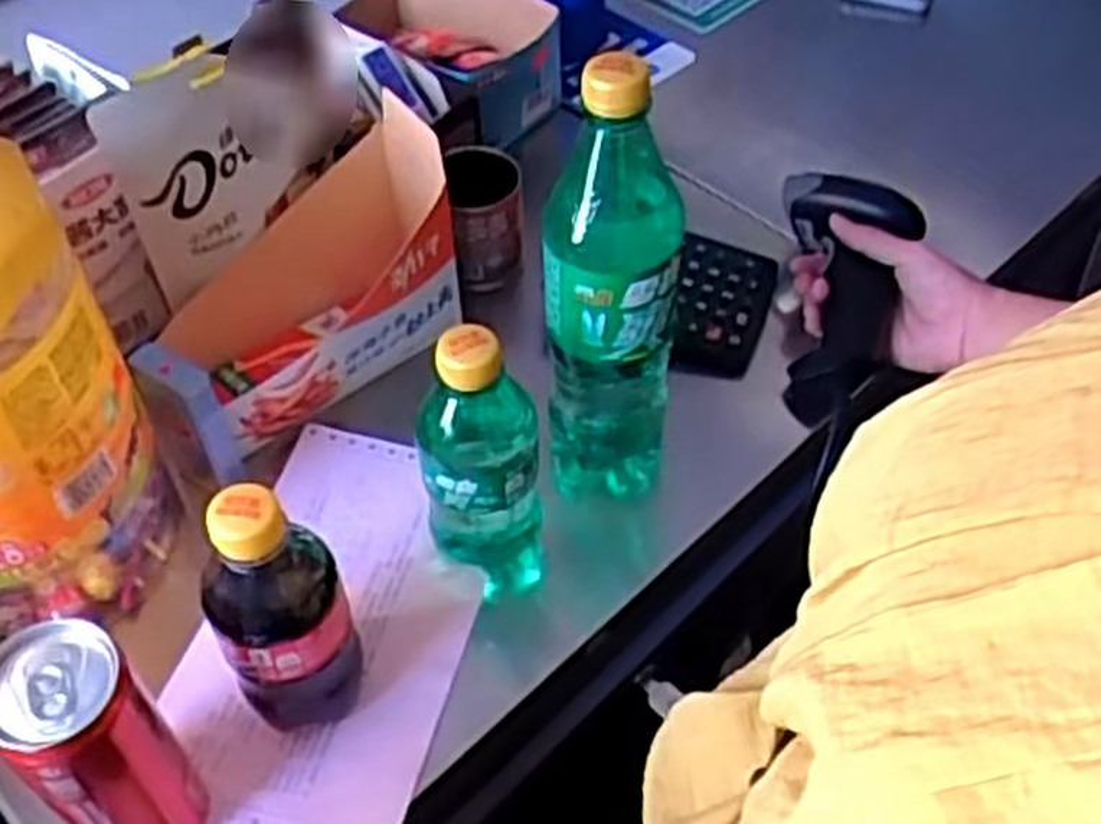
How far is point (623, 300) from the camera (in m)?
0.55
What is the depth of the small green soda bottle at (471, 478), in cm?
57.4
